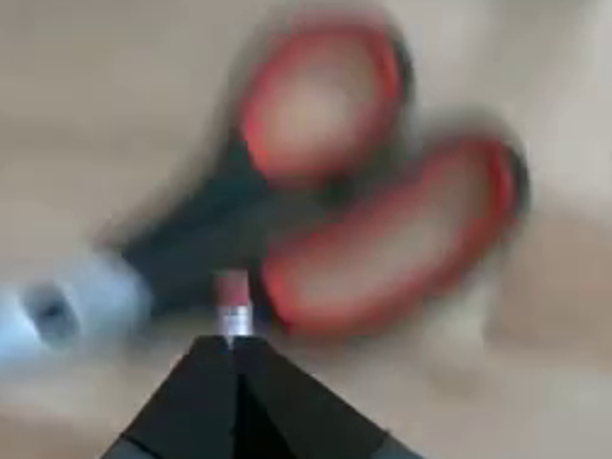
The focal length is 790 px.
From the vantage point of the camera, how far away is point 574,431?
0.193 meters

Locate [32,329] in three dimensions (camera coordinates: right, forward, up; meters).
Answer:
(-0.067, 0.186, -0.025)

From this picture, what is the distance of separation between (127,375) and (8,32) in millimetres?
92

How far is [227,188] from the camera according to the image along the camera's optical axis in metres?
0.186

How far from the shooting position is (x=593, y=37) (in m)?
0.200

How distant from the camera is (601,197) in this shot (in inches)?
7.77

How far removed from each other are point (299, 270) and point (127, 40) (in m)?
0.072

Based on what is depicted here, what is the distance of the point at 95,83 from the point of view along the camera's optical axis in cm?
19.3

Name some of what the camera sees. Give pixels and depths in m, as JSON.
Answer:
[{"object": "orange-handled scissors", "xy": [321, 205], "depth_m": 0.188}]

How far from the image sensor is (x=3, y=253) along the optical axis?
18.8 centimetres

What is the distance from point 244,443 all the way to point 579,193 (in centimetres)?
13.5

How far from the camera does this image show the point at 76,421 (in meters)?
0.186

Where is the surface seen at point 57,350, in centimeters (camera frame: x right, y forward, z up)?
(-6.1, 18.7, -3.0)

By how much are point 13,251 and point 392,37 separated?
4.17 inches

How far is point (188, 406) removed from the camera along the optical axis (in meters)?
0.080
